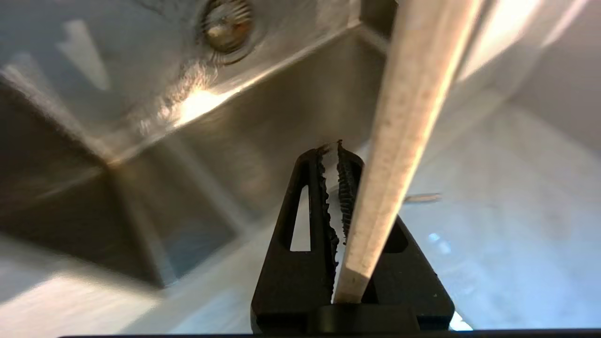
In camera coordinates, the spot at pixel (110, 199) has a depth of 371 millimetres.
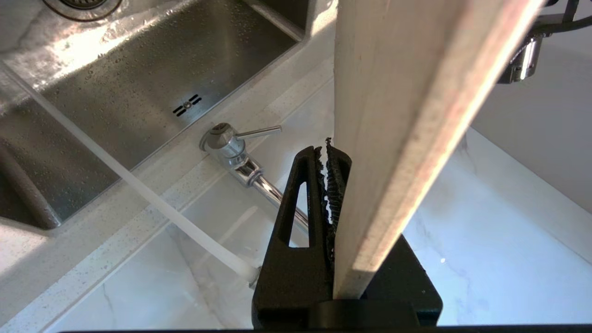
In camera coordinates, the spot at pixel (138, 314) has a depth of 450 millimetres.
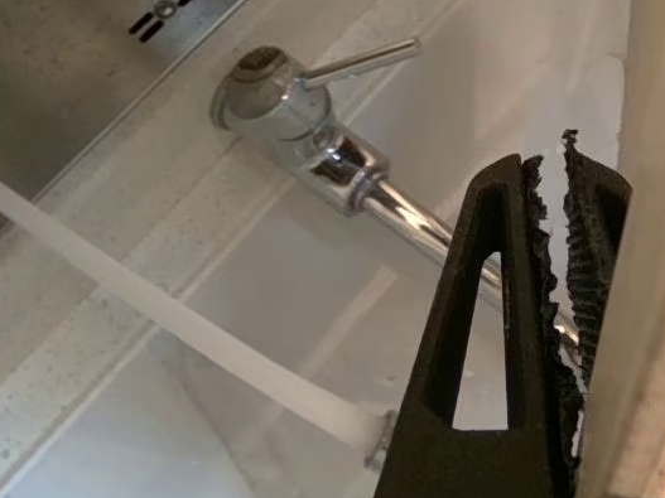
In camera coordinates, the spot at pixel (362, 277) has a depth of 544 millimetres.
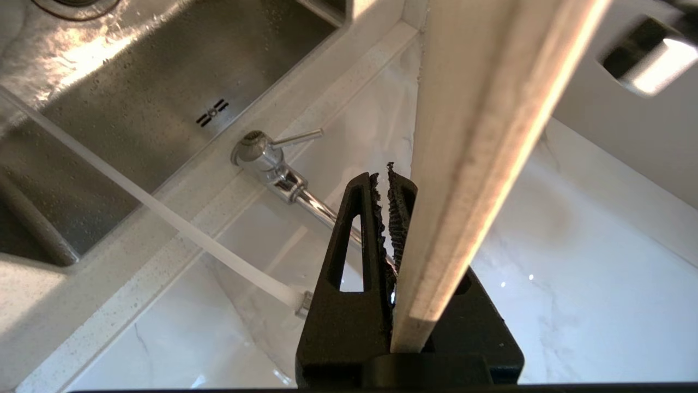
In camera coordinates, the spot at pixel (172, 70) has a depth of 500 millimetres.
